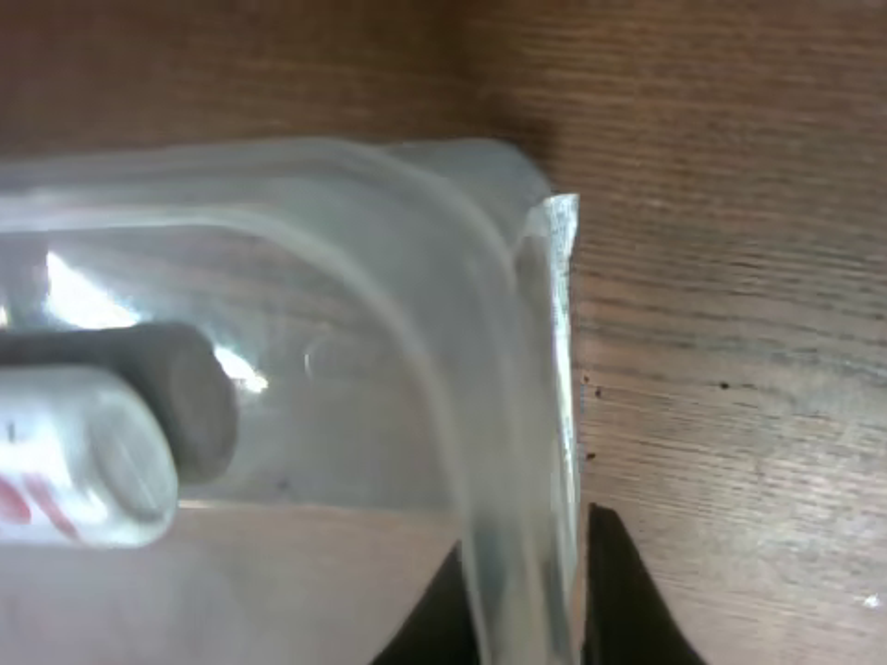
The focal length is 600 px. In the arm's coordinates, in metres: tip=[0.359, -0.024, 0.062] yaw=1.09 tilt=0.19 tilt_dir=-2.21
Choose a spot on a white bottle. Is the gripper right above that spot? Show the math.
White bottle: pixel (50, 455)
Spot straight below the gripper: (565, 362)
Gap right in the image ≈ -0.136 m
Gap up in the image ≈ -0.026 m
Image right, in the arm's axes = (cos(yaw), sin(yaw)) = (cos(1.09), sin(1.09)) = (0.462, 0.887)
Image up, in the arm's axes = (-sin(yaw), cos(yaw)) = (-0.887, 0.462)
Move = gap right × image right + gap up × image up = -0.136 × (0.462, 0.887) + (-0.026) × (-0.887, 0.462) = (-0.040, -0.133) m
Goal = tip + move = (0.359, -0.024) + (-0.040, -0.133) = (0.319, -0.157) m
Distance to move = √((-0.040)² + (-0.133)²) = 0.139 m
Lined up (within 0.02 m)? 0.139 ≥ 0.02, so no
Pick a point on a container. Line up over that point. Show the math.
Container: pixel (342, 255)
Spot straight below the gripper: (565, 362)
Gap right in the image ≈ -0.059 m
Gap up in the image ≈ 0.025 m
Image right, in the arm's axes = (cos(yaw), sin(yaw)) = (cos(1.09), sin(1.09)) = (0.462, 0.887)
Image up, in the arm's axes = (-sin(yaw), cos(yaw)) = (-0.887, 0.462)
Move = gap right × image right + gap up × image up = -0.059 × (0.462, 0.887) + 0.025 × (-0.887, 0.462) = (-0.049, -0.041) m
Goal = tip + move = (0.359, -0.024) + (-0.049, -0.041) = (0.310, -0.065) m
Distance to move = √((-0.049)² + (-0.041)²) = 0.064 m
Already lined up (within 0.02 m)? 0.064 ≥ 0.02, so no
